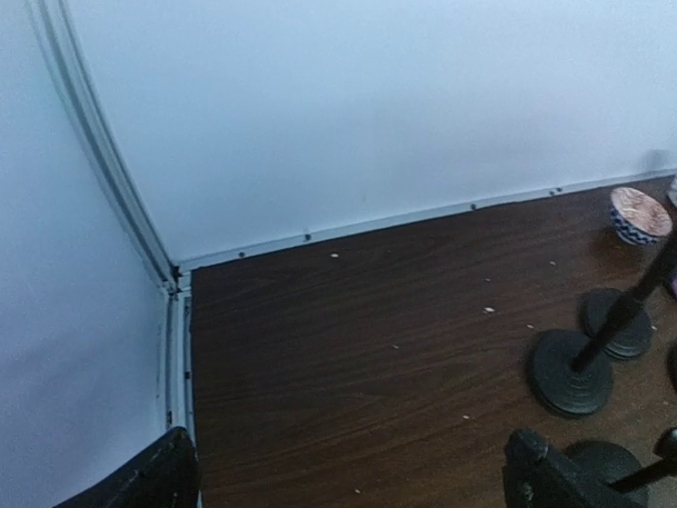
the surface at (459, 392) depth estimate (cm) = 36
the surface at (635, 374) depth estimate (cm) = 34
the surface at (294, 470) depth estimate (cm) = 31
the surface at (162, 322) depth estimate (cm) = 46
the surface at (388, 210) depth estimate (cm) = 56
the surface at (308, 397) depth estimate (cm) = 37
